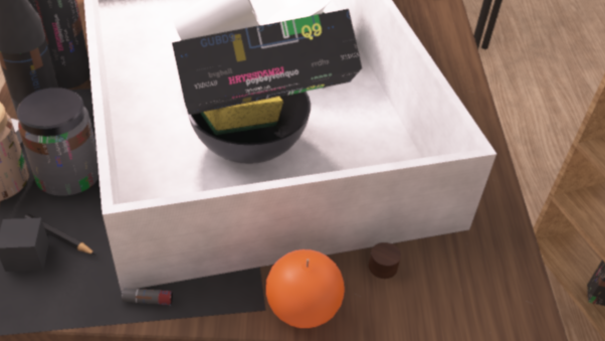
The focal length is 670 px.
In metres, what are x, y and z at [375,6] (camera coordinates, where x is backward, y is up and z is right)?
(-0.946, 0.229, 0.102)

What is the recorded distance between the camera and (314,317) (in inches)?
24.95

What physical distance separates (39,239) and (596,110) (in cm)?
134.9

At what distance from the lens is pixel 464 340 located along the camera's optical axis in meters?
0.67

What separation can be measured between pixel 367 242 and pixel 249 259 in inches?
5.31

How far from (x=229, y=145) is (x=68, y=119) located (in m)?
0.18

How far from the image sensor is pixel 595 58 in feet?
8.73

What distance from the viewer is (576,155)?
1.71 m

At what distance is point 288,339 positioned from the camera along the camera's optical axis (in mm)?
662

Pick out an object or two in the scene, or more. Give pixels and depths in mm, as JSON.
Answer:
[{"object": "box", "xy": [266, 60], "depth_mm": 731}, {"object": "plate", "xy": [296, 1], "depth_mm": 1019}, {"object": "jar", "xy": [58, 141], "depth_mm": 722}]

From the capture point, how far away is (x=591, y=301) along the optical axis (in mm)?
1784

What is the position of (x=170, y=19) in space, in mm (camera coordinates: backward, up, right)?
(-1066, 239, -210)

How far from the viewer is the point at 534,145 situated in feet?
7.44

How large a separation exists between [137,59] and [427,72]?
1.419ft

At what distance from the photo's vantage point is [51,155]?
73.2 centimetres
